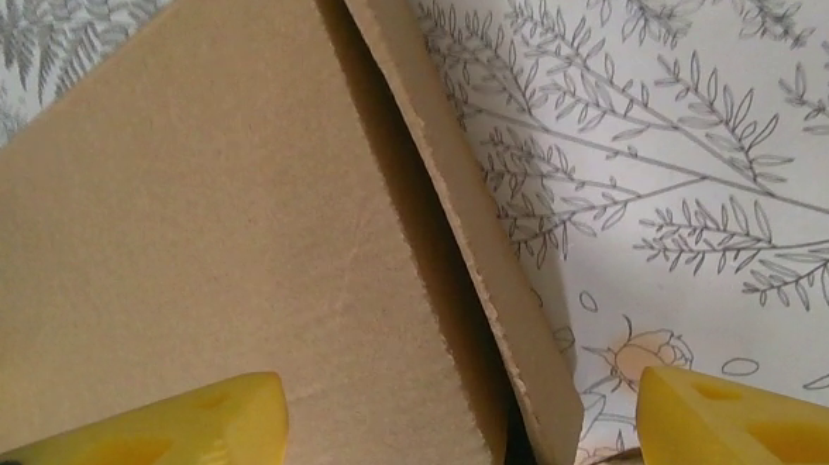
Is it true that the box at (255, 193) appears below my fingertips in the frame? no
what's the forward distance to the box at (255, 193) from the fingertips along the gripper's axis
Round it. around 6 cm
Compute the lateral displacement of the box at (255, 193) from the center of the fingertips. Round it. 5 cm left
